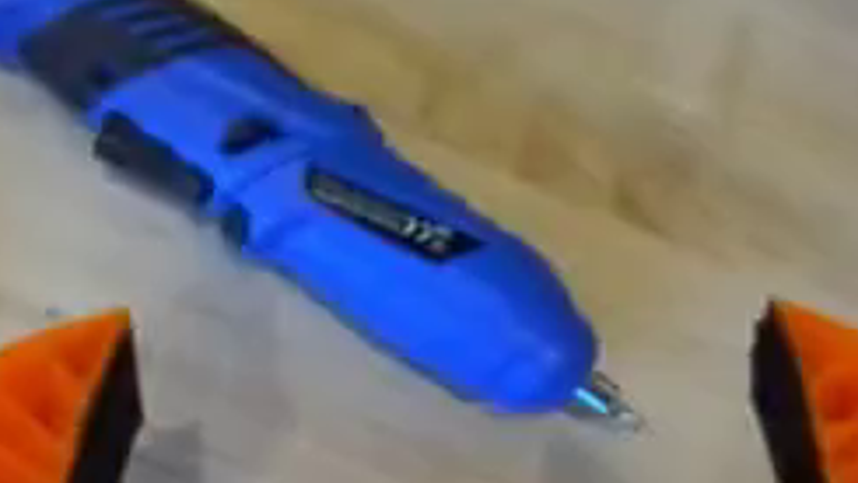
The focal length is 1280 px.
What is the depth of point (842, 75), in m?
0.45
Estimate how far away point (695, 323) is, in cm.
41.3
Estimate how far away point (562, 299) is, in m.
0.36
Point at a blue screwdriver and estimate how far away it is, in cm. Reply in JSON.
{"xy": [278, 173], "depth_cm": 34.7}
